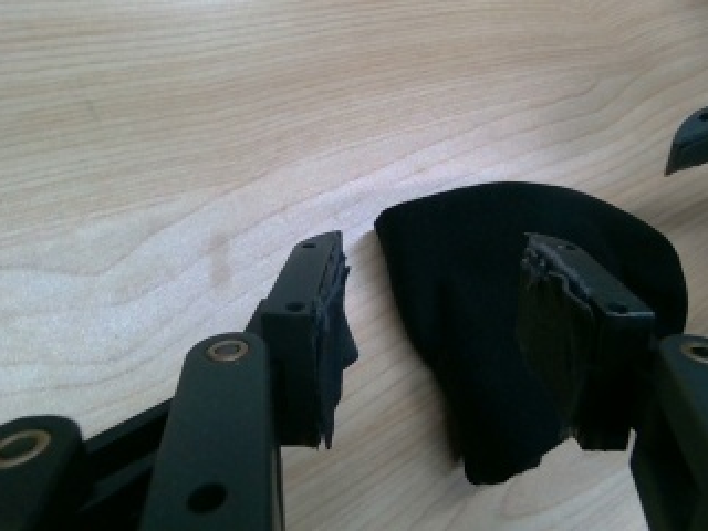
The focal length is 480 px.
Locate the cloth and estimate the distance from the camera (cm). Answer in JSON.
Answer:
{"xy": [448, 332], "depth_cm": 15.6}

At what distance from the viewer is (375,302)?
0.158 metres

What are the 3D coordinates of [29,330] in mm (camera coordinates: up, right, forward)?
(-17, -85, 131)

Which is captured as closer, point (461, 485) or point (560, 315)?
point (560, 315)

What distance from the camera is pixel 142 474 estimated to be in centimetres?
6.3

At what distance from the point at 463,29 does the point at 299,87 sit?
0.082 meters

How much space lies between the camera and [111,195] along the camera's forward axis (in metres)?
0.146

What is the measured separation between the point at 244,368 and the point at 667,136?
0.236 metres

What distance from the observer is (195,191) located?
0.153 meters

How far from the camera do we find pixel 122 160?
0.492ft

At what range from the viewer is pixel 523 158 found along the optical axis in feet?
0.630

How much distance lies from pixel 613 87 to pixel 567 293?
18.5 centimetres

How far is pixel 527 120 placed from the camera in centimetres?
19.8

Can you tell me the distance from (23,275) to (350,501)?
110mm

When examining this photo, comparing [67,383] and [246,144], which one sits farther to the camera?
[246,144]

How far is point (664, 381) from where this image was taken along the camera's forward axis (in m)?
0.064

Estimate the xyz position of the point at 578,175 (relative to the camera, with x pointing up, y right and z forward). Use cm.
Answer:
(3.8, 9.5, 19.8)
